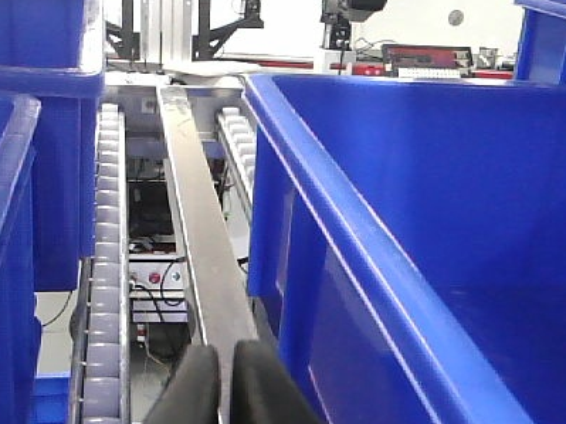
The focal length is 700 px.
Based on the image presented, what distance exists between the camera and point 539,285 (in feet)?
1.981

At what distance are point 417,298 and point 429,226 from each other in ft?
1.088

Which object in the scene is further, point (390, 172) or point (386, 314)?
point (390, 172)

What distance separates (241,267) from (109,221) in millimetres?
170

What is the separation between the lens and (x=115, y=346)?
486 millimetres

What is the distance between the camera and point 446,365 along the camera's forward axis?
0.204 metres

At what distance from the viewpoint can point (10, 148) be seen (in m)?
0.347

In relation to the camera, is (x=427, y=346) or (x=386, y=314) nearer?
(x=427, y=346)

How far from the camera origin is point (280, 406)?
9.3cm

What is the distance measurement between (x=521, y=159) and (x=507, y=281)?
0.109 m

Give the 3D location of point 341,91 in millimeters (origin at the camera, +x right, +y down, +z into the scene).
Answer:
(40, -84, 493)

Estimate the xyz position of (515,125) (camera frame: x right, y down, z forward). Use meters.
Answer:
(0.172, -0.064, 0.537)

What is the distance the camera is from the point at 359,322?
0.313 m

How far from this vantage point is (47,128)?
1.509ft

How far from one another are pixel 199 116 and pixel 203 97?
31mm

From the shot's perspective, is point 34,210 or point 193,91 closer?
point 34,210

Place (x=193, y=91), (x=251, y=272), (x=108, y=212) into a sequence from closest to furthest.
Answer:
(x=251, y=272), (x=108, y=212), (x=193, y=91)

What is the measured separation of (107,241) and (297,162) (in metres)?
0.327

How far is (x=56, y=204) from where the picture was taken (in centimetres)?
49.3

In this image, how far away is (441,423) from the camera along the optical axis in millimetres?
194

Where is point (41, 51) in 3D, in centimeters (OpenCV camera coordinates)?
(-29.0, -19.4, 82.5)

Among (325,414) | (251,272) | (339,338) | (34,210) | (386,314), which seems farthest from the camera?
(251,272)

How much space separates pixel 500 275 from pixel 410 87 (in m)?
0.188
